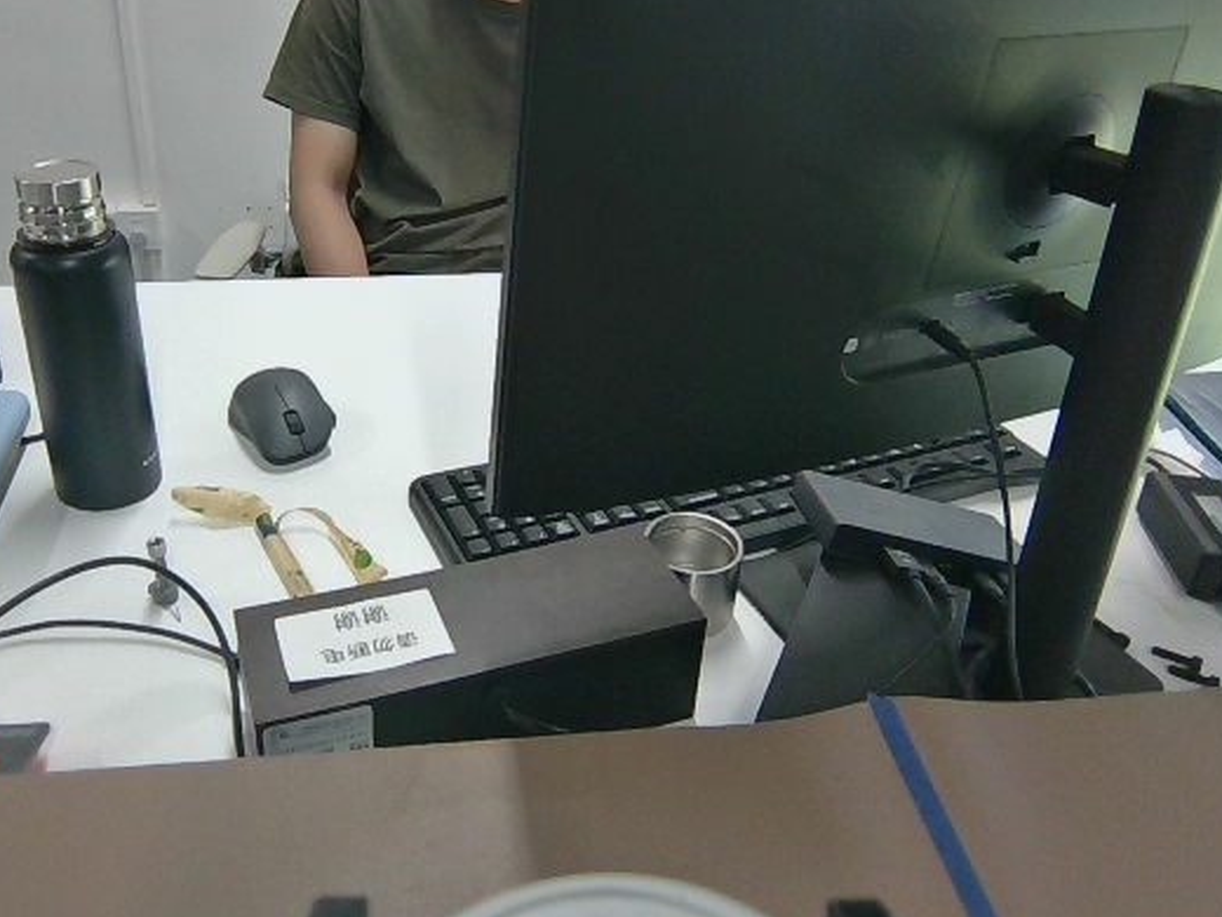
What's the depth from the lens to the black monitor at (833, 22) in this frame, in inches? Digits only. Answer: 16.8
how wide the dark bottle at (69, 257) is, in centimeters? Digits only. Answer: 6.7
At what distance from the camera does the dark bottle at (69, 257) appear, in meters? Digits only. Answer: 0.653
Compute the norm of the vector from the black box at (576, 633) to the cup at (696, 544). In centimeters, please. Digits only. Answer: 13.7
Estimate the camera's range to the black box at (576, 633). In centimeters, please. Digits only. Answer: 53.8
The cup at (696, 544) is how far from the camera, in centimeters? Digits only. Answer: 64.7
